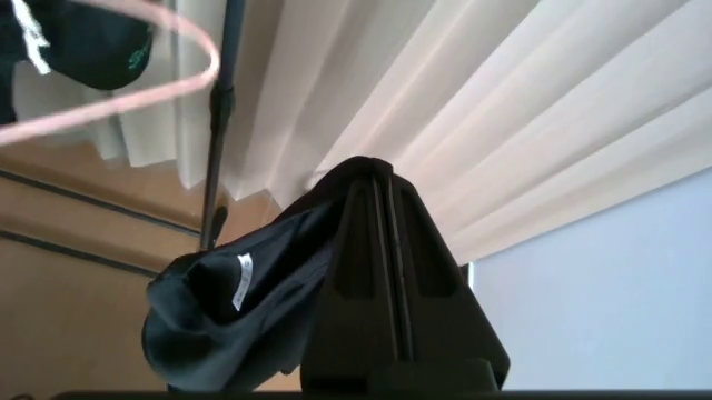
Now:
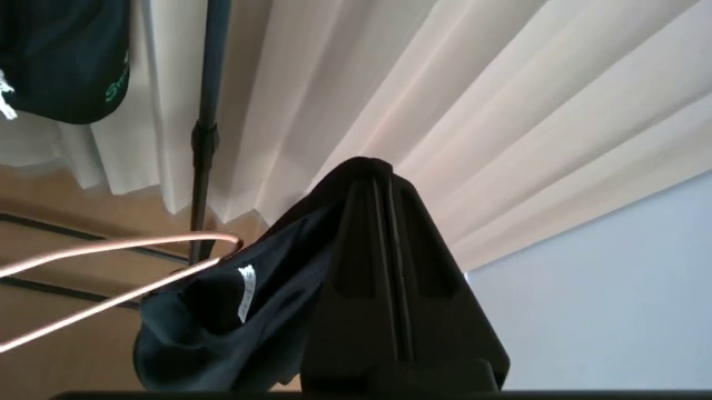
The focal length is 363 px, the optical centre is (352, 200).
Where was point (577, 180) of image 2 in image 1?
[585, 174]
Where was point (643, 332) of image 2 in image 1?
[641, 328]
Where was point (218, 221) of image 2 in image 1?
[230, 198]
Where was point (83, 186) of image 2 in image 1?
[104, 157]
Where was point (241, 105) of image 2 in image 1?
[257, 81]
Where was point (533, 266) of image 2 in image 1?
[537, 261]
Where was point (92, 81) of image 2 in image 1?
[119, 47]
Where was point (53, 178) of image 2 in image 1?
[76, 148]
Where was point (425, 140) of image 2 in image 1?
[433, 125]
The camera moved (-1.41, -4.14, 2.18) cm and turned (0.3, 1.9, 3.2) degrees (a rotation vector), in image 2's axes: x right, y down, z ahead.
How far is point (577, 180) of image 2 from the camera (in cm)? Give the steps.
In image 1: (585, 174)
Lens distortion: small
With the camera's turn undone = (585, 174) rotated by (-0.3, -1.9, -3.2) degrees = (567, 164)
Disparity in y = 164 - 180 = -16 px
Pixels from centre = 164 - 200 = -36 px
Depth = (focal length · move down - pixels from centre · move ahead) / disparity = (363 · (-4.14) - (-36) · 2.18) / (-16) = (-1502.82 - (-78.48)) / (-16) = -1424.34 / (-16) = 89.0 cm
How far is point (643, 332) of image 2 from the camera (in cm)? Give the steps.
In image 1: (641, 328)
Lens distortion: small
With the camera's turn undone = (641, 328) rotated by (-0.3, -1.9, -3.2) degrees = (629, 311)
Disparity in y = 311 - 332 = -21 px
Pixels from centre = 311 - 200 = 111 px
Depth = (focal length · move down - pixels from centre · move ahead) / disparity = (363 · (-4.14) - 111 · 2.18) / (-21) = (-1502.82 - 241.98) / (-21) = -1744.8 / (-21) = 83.1 cm
